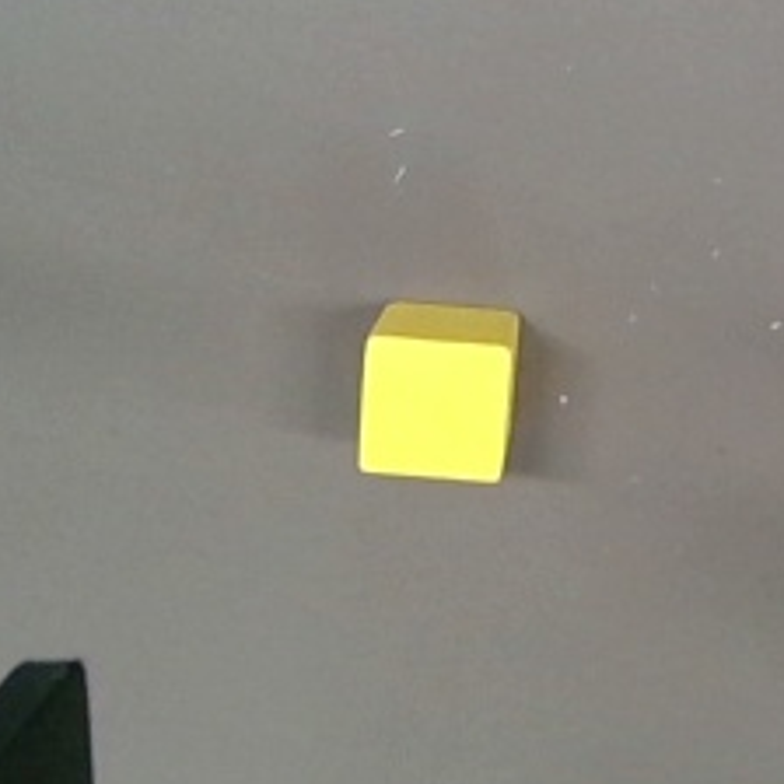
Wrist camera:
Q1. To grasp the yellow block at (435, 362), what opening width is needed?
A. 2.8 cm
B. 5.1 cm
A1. B

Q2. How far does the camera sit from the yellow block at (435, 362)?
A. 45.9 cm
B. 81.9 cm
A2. A

